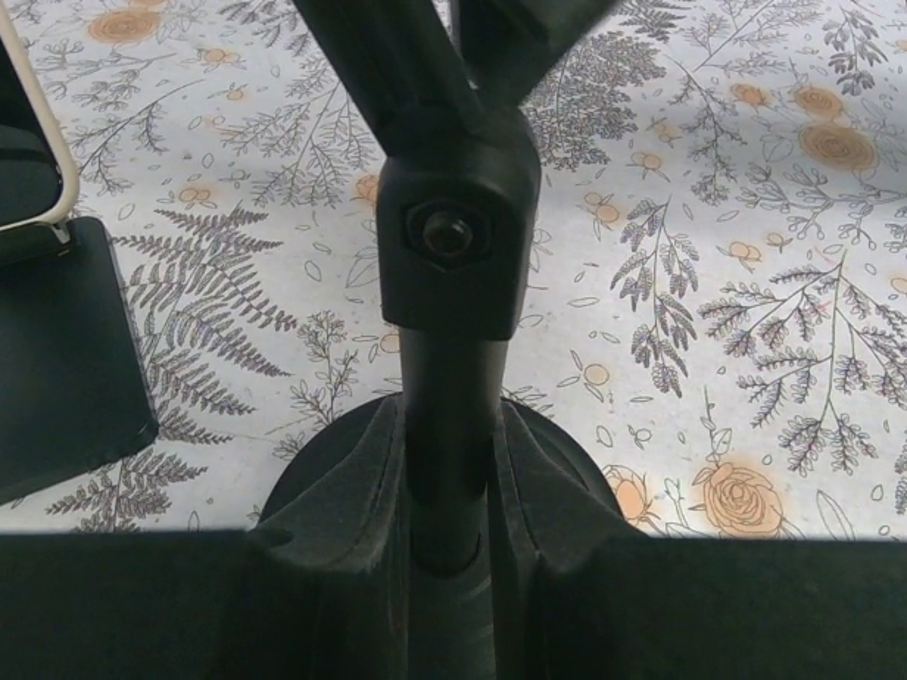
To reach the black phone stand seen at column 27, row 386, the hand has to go left.
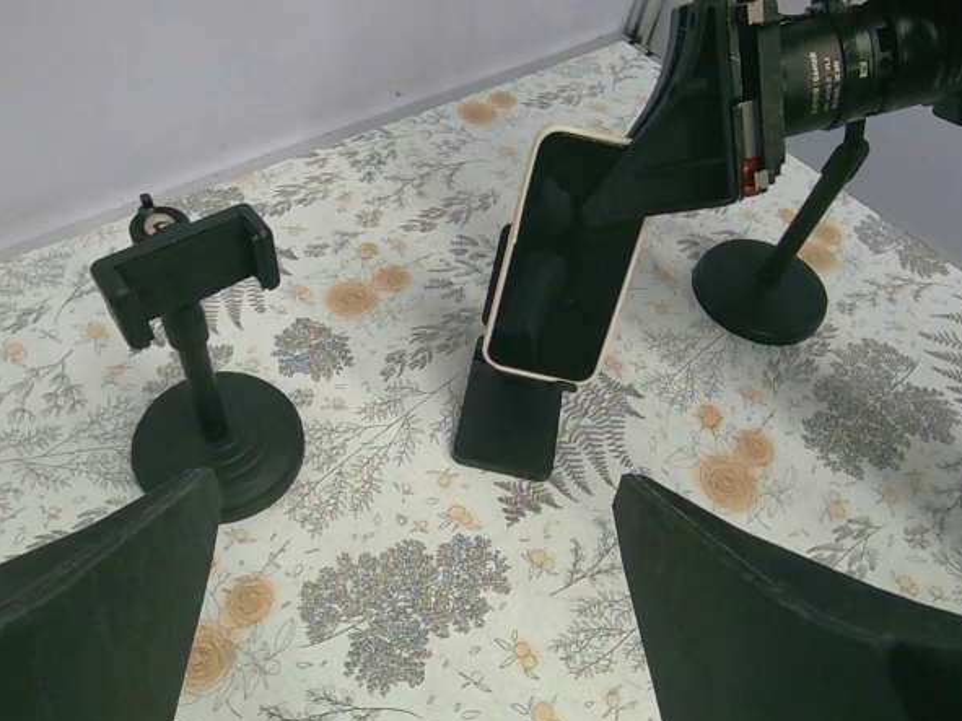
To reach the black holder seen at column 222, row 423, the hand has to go left.
